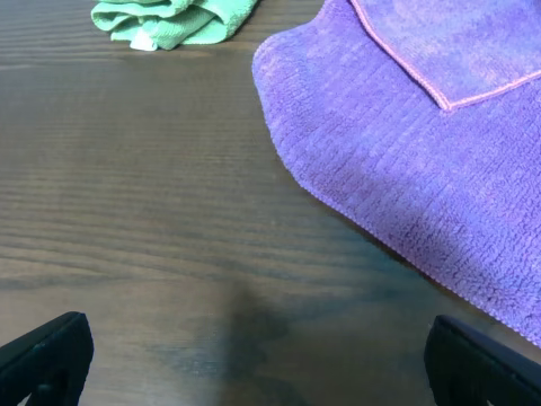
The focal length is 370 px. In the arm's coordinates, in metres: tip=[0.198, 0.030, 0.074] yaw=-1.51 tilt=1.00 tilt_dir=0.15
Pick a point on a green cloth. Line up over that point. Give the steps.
Green cloth: pixel (153, 23)
Where the gripper would land: (277, 371)
Error right in the image ≈ -0.088 m
Error up in the image ≈ 0.248 m
Image right, in the arm's axes = (cos(yaw), sin(yaw)) = (cos(-1.51), sin(-1.51)) = (0.061, -0.998)
Image up, in the arm's axes = (-sin(yaw), cos(yaw)) = (0.998, 0.061)
Move = error right · image right + error up · image up = -0.088 · (0.061, -0.998) + 0.248 · (0.998, 0.061) = (0.242, 0.103) m
Target = tip + move = (0.198, 0.030) + (0.242, 0.103) = (0.440, 0.133) m
Length of the move = √(0.242² + 0.103²) = 0.263 m
Lined up to begin with (within 0.02 m)? 0.263 ≥ 0.02, so no
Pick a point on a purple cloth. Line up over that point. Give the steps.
Purple cloth: pixel (476, 184)
Where the gripper would land: (277, 371)
Error right in the image ≈ 0.111 m
Error up in the image ≈ 0.090 m
Image right, in the arm's axes = (cos(yaw), sin(yaw)) = (cos(-1.51), sin(-1.51)) = (0.061, -0.998)
Image up, in the arm's axes = (-sin(yaw), cos(yaw)) = (0.998, 0.061)
Move = error right · image right + error up · image up = 0.111 · (0.061, -0.998) + 0.090 · (0.998, 0.061) = (0.097, -0.105) m
Target = tip + move = (0.198, 0.030) + (0.097, -0.105) = (0.295, -0.075) m
Length of the move = √(0.097² + (-0.105)²) = 0.143 m
Lined up to begin with (within 0.02 m)? 0.143 ≥ 0.02, so no
